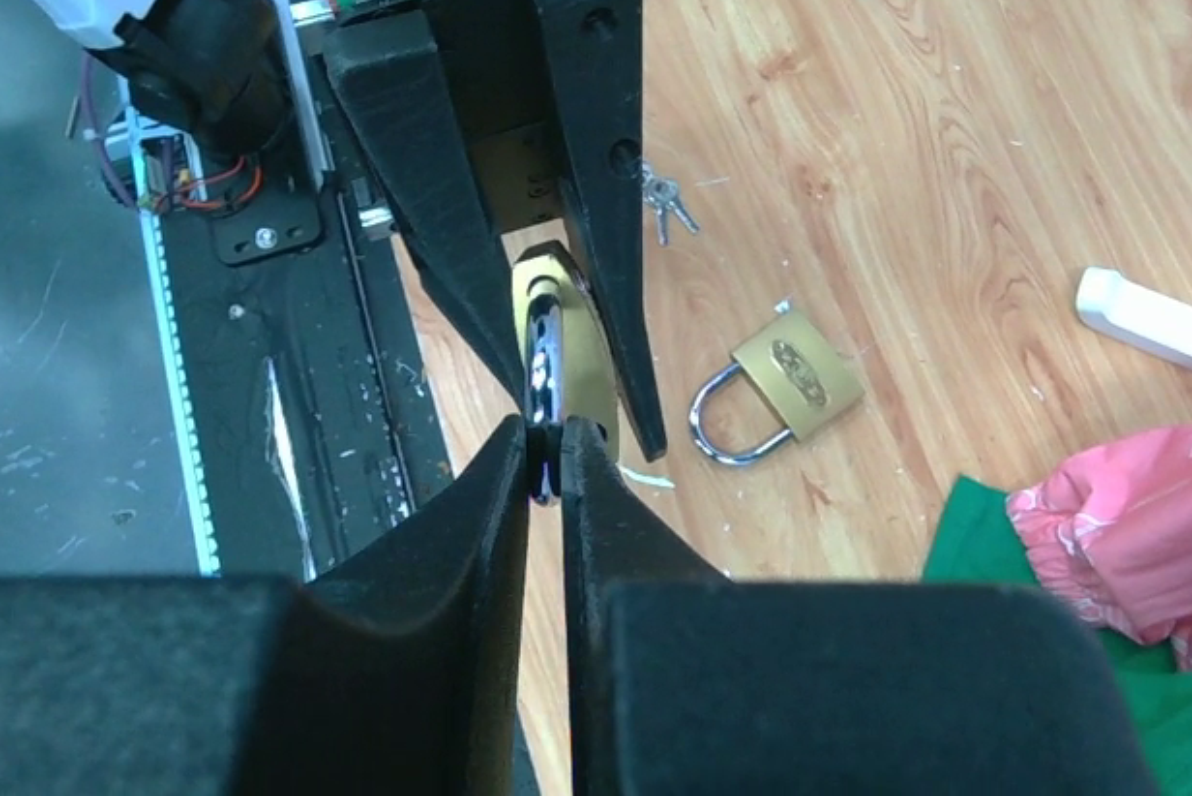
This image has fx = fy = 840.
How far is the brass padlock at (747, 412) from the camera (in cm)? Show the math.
Actual span ≈ 10.0 cm
Endpoints: (700, 448), (832, 347)
Span in pixels = √((832 - 700)² + (448 - 347)²) = 166 px
Distance = focal length · actual span / span in pixels = 840 · 10.0 / 166 = 50.6 cm
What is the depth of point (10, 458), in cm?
51.2
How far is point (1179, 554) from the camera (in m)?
0.353
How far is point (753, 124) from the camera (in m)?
0.550
